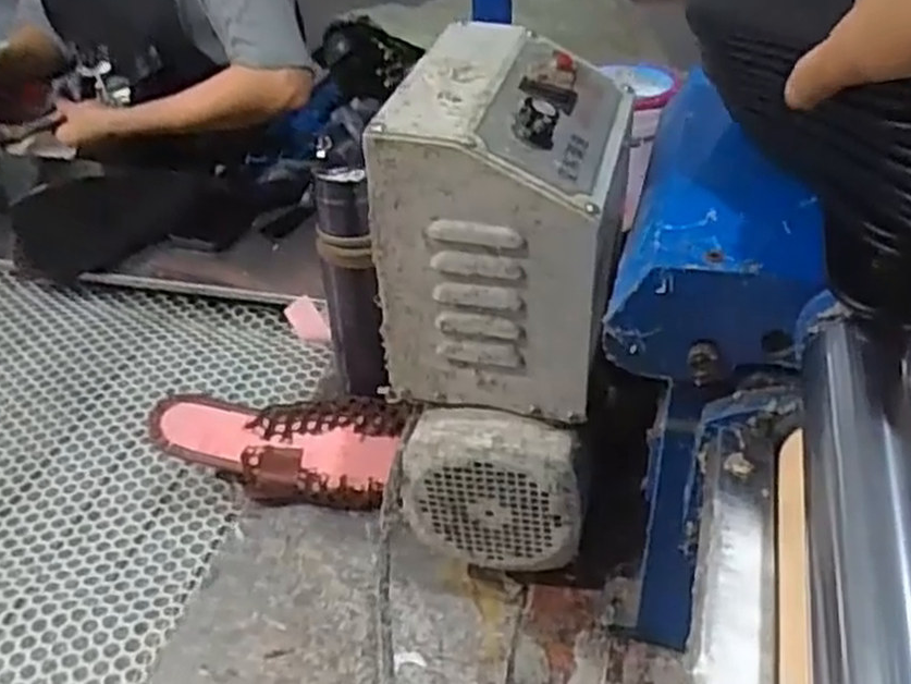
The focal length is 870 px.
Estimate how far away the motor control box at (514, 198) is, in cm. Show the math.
Opposite edges: (497, 24), (497, 409)
Actual size: about 26.9 cm
Apparent size = 409 - 24 = 385 px
Distance = focal length * actual size / apparent size = 870 * 26.9 / 385 = 60.8 cm
